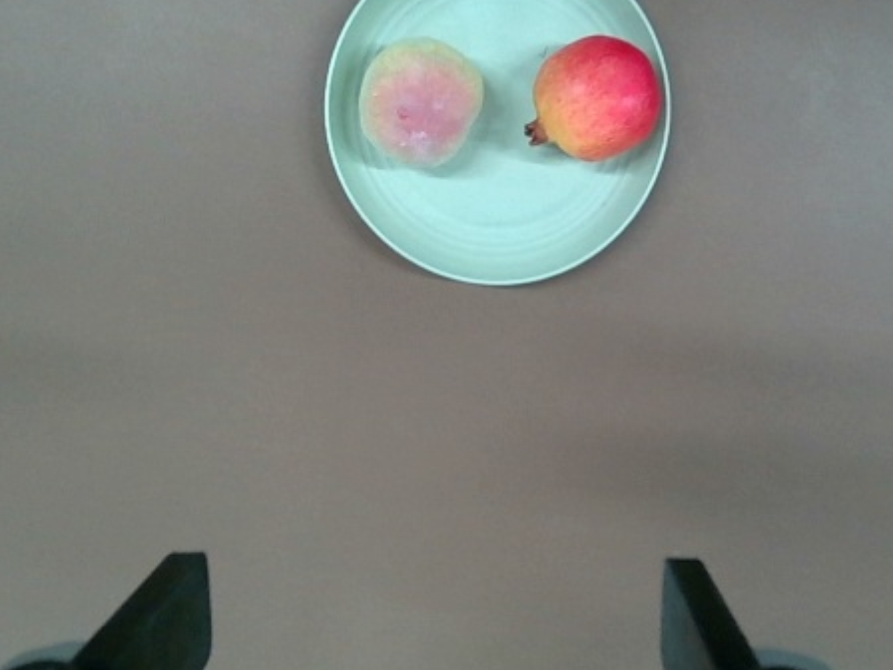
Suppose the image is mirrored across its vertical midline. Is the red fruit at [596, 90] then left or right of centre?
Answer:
left
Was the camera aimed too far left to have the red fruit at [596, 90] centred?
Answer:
yes
